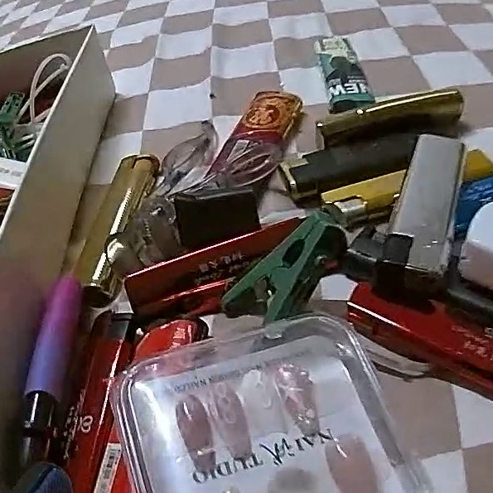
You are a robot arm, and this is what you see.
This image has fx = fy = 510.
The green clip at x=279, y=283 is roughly 0.8 in across.
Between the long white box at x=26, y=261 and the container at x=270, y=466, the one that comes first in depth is the container.
